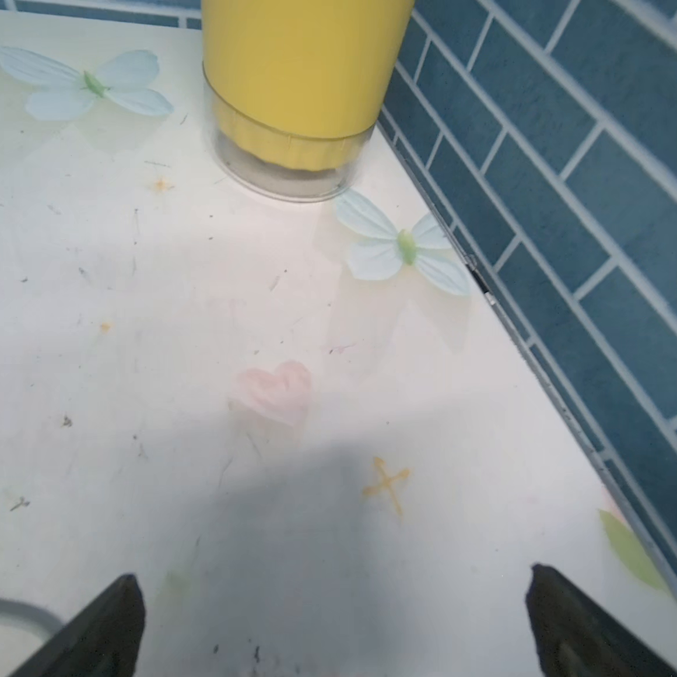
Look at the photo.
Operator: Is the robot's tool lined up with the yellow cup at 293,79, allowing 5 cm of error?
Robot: no
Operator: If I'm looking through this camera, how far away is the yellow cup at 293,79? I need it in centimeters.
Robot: 20.2 cm.
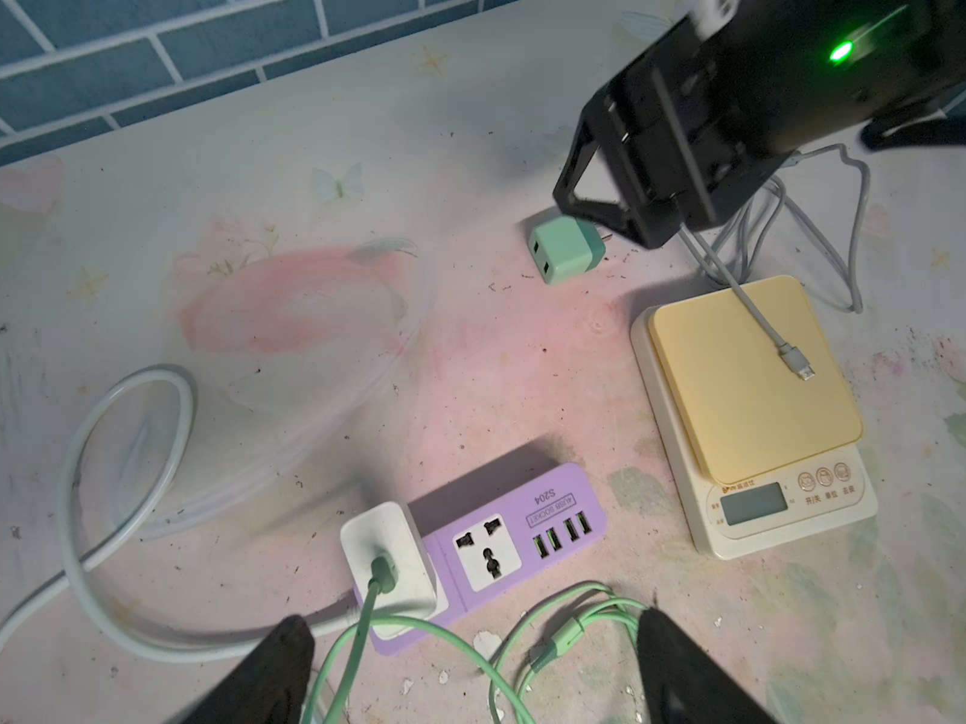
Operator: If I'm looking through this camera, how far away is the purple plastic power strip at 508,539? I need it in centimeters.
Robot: 25.1 cm.
